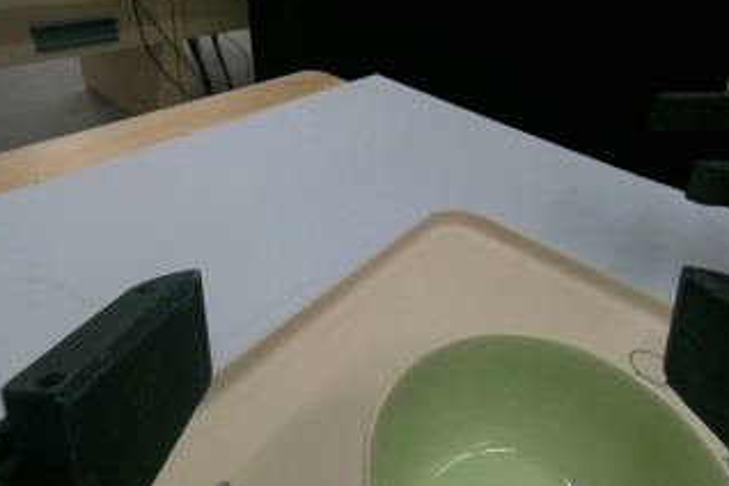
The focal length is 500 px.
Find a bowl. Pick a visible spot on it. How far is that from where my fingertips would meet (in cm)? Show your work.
Where the fingertips would meet: at (427, 292), depth ~ 11.4 cm
Bowl: at (553, 441), depth ~ 21.2 cm
Forward = object depth - fingertip depth = 21.2 - 11.4 = 9.8 cm
Right of the fingertips ~ 6.2 cm
Down from the fingertips ~ 7.0 cm
Total distance = sqrt(forward**2 + right**2 + down**2) = sqrt(9.8**2 + 6.2**2 + 7.0**2) = 13.5 cm
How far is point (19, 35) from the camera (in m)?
1.136
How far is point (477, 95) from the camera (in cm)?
105.2
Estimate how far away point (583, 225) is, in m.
0.402
